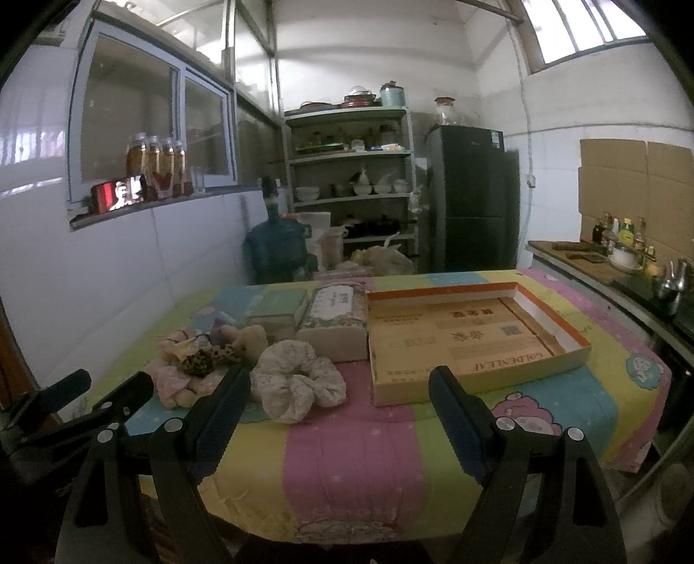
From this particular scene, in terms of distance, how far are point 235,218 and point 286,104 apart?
173.1 centimetres

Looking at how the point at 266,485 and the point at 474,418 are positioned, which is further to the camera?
the point at 266,485

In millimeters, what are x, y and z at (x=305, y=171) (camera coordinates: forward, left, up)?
(2133, 314, 1082)

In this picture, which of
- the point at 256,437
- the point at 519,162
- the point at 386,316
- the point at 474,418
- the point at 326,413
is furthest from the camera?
the point at 519,162

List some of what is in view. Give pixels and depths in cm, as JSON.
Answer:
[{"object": "cardboard tray", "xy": [473, 339], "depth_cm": 34.2}, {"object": "white floral scrunchie", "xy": [297, 380], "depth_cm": 26.2}, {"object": "pink plush toy", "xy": [174, 382], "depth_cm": 27.2}]

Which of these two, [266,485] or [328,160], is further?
[328,160]

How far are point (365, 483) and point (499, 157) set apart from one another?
223.9 centimetres

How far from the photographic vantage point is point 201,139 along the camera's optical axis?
88.3 cm

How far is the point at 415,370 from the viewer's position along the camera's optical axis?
0.305 meters

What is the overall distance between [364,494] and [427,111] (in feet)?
8.910

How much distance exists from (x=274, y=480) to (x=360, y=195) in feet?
6.799

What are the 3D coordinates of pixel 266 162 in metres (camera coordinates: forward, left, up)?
(1.844, 0.587, 1.043)

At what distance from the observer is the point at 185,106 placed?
70.2 cm

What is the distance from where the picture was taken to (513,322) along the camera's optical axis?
363 mm

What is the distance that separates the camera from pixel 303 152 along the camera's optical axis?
6.236 ft

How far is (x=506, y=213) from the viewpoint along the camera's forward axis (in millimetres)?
1856

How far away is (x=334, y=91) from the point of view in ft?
6.322

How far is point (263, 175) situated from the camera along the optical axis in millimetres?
1757
